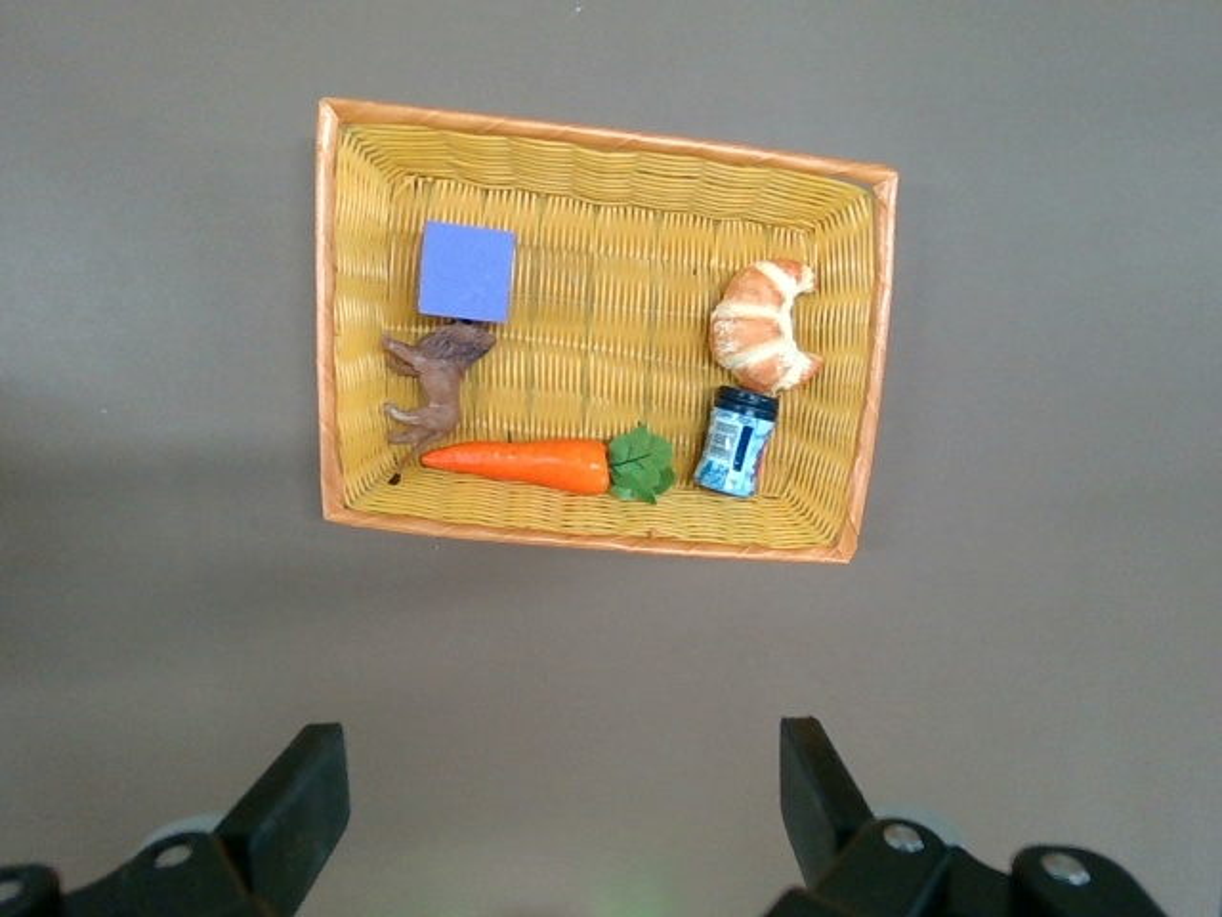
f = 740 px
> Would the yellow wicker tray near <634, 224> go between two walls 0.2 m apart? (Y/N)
N
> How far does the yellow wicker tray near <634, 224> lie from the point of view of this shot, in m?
0.559 m
